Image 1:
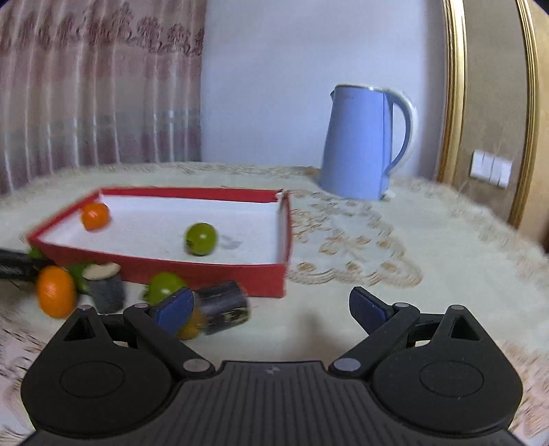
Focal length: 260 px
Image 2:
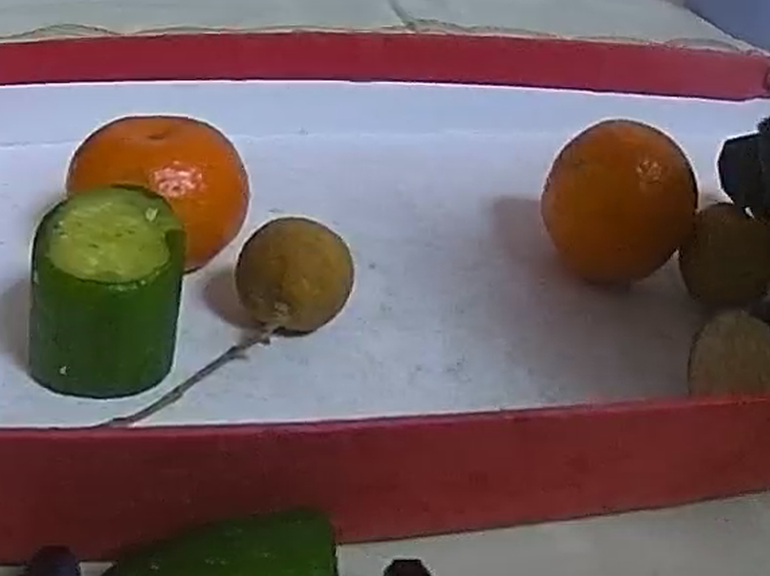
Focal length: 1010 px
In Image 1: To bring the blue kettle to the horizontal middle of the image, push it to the left.
